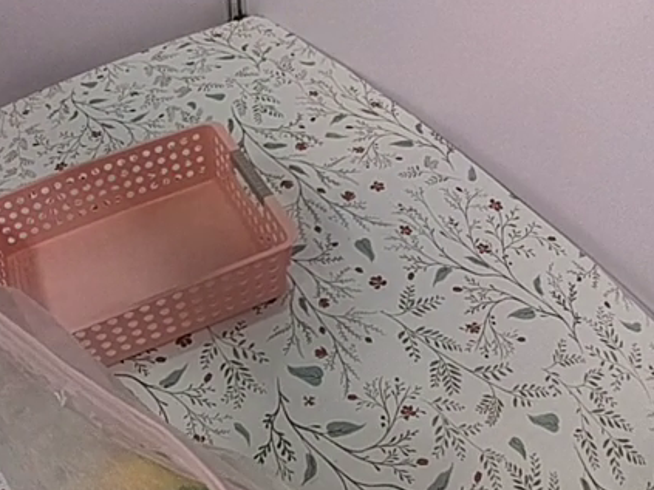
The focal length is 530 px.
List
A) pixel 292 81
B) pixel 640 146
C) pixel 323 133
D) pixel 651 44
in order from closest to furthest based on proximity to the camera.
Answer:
pixel 651 44
pixel 640 146
pixel 323 133
pixel 292 81

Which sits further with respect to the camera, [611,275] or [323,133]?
[323,133]

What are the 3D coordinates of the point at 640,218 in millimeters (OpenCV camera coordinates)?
(343, -28, 506)

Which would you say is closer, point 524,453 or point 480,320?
point 524,453

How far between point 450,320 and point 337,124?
0.33 meters

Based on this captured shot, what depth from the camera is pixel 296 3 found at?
2.722 ft

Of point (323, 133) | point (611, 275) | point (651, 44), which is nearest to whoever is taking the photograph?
point (651, 44)

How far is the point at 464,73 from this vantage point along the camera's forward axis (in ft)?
2.05

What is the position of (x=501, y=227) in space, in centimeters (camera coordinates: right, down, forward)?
(20.4, -2.0, 59.2)

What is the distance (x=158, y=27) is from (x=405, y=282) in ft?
2.28

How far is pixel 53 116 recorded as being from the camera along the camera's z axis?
0.71 m

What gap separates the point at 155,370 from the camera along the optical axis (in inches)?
17.87

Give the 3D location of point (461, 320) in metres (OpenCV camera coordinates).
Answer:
(0.134, 0.074, 0.508)

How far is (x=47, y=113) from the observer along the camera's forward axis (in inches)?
28.12

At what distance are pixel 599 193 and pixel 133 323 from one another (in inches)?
19.72

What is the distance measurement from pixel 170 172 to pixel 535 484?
0.49m

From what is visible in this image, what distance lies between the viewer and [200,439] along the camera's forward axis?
41.4 cm

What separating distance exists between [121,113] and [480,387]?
1.974 ft

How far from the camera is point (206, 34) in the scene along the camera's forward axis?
2.882 feet

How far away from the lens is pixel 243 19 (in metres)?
0.93

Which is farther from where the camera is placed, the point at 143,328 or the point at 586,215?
the point at 586,215

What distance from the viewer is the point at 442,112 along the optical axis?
27.17 inches

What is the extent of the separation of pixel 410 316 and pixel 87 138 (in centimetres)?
49.8
